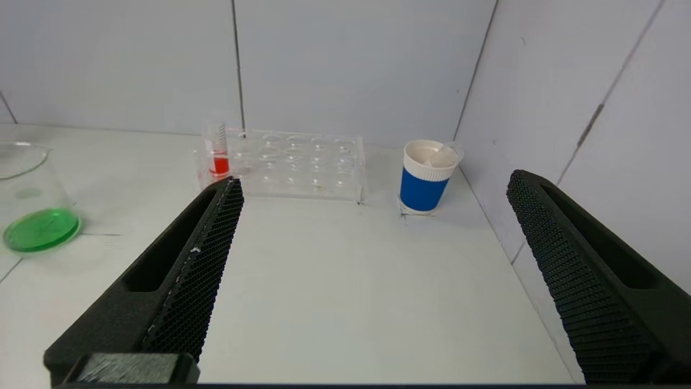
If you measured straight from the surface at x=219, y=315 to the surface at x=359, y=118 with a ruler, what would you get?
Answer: 42 cm
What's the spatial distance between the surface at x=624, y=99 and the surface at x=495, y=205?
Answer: 23 cm
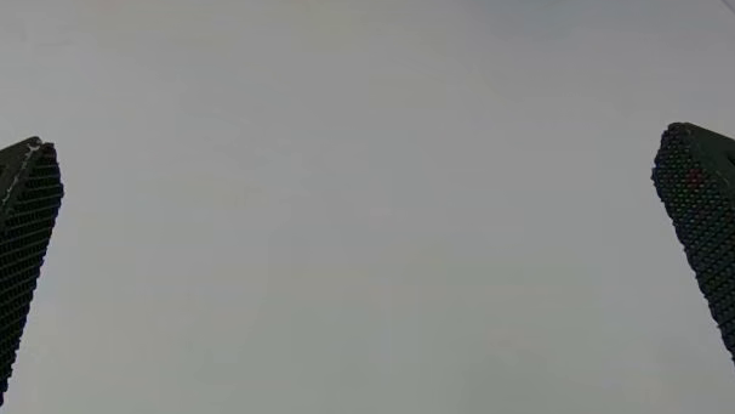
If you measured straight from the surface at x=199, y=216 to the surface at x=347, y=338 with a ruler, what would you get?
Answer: 9 cm
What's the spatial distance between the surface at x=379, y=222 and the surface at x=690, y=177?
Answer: 20 cm
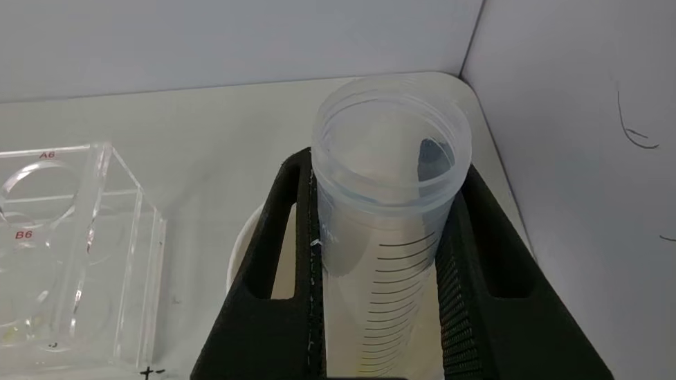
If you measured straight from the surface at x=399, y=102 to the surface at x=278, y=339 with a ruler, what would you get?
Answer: 7 cm
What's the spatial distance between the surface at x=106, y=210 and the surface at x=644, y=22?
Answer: 25 cm
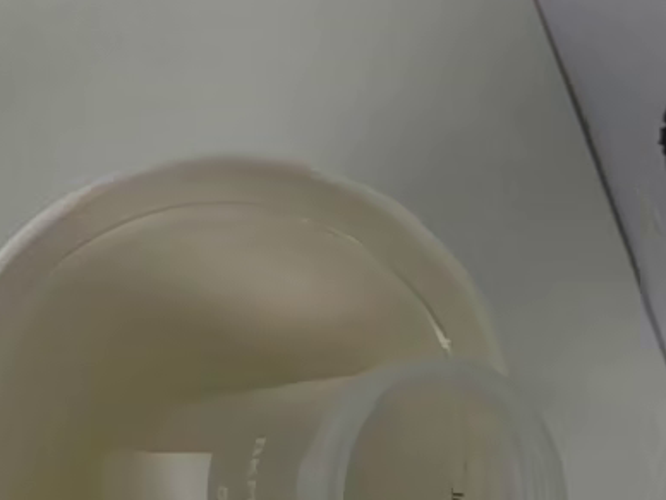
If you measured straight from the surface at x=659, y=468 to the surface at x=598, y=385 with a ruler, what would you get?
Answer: 2 cm
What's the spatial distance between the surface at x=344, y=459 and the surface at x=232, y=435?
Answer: 2 cm
